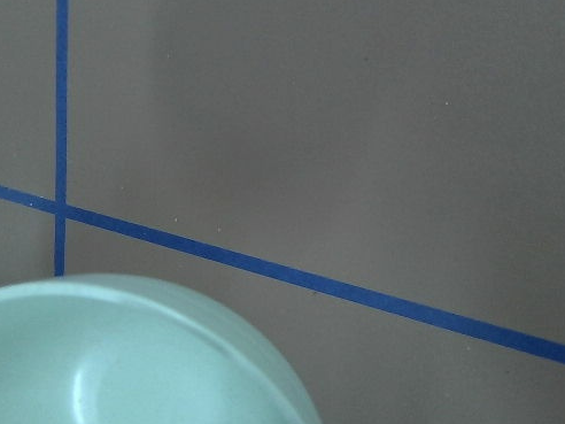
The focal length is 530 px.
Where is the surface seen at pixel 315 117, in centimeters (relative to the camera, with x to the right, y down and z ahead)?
(1.8, -5.2, 29.5)

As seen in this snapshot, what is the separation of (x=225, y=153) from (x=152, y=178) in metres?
0.059

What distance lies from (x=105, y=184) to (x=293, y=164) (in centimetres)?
14.1

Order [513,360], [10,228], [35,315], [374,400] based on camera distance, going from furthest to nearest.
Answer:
[10,228], [374,400], [513,360], [35,315]

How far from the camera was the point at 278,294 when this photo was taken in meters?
0.325

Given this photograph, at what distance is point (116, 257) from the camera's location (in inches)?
14.66

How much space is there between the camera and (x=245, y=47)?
0.999 feet

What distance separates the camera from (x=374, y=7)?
0.889 ft

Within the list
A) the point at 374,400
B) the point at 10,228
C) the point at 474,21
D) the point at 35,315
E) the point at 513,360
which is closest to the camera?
the point at 35,315

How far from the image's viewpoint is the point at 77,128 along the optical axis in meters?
0.366

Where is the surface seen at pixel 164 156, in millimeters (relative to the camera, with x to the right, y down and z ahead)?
(-76, -35, 341)

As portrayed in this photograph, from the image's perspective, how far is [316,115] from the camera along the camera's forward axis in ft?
0.965

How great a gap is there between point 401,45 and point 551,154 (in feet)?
0.297

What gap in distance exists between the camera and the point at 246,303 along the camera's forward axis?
33.6 centimetres

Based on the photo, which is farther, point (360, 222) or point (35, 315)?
point (360, 222)

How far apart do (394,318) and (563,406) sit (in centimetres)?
9.4

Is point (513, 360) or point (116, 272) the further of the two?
point (116, 272)

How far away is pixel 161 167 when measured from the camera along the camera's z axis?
0.343m

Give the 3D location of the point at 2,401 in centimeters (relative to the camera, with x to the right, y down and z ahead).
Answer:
(-9.5, 6.4, 18.0)

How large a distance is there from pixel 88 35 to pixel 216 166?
0.408 ft

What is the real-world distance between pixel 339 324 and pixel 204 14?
0.198 metres

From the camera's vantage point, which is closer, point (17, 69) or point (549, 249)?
point (549, 249)

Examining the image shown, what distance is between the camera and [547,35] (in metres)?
0.242
